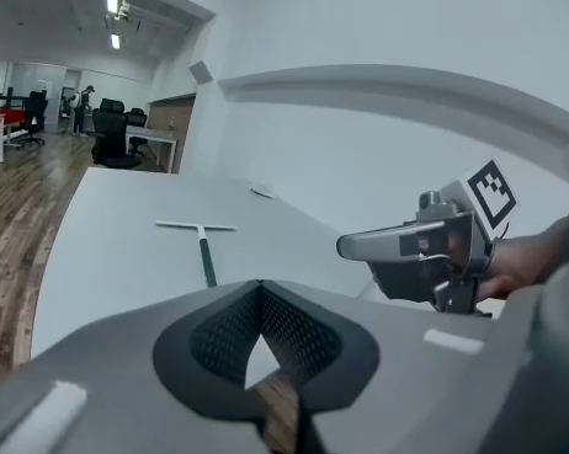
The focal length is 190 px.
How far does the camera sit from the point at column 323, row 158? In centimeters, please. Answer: Depth: 92.6 centimeters.
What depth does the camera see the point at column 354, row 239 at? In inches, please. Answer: About 7.6 inches from the camera.
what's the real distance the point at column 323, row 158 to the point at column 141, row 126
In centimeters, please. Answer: The distance is about 448.8 centimeters.
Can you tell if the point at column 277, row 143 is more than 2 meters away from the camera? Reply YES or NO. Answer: NO
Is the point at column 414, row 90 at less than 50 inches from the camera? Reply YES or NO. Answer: YES
